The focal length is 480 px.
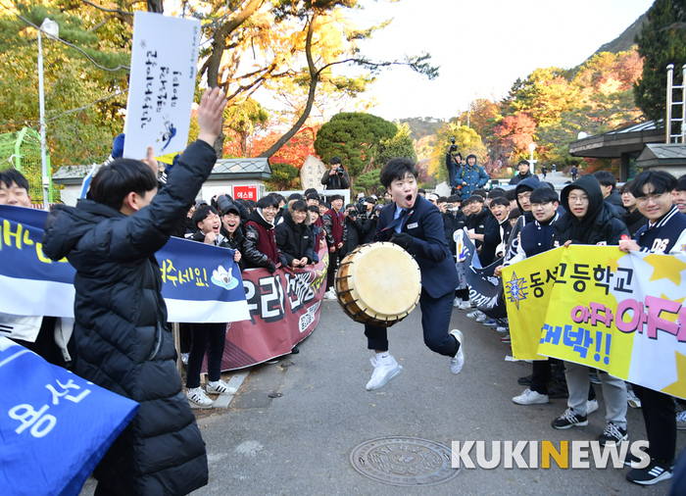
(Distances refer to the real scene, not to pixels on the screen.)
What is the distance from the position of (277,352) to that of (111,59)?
22.0 ft

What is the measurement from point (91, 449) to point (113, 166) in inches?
49.3

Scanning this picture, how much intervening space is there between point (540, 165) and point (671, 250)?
42.1m

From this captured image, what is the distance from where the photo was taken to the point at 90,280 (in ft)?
7.21

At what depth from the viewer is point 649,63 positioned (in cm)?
2006

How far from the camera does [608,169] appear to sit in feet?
86.2

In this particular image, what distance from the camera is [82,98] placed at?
1214 centimetres

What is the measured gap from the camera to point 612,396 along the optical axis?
155 inches

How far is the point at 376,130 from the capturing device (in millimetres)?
28734

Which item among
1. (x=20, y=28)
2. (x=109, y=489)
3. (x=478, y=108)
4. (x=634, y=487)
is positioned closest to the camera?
(x=109, y=489)

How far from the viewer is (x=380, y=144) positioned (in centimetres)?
2936

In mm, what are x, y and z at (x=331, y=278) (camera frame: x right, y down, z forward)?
(-264, 724, 11305)

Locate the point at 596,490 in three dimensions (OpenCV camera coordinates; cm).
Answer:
(172, 165, 327)

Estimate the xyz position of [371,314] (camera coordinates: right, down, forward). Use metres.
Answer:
(0.23, 0.52, 3.79)

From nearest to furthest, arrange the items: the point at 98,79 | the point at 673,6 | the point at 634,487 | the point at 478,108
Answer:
the point at 634,487
the point at 98,79
the point at 673,6
the point at 478,108

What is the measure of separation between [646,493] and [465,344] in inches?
146

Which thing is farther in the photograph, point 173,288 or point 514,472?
point 173,288

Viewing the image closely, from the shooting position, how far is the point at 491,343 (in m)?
7.02

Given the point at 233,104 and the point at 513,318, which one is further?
the point at 233,104

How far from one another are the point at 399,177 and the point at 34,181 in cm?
1080

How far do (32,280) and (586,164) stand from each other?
38625 mm

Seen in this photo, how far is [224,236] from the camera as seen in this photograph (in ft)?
18.4

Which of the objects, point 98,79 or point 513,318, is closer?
point 513,318
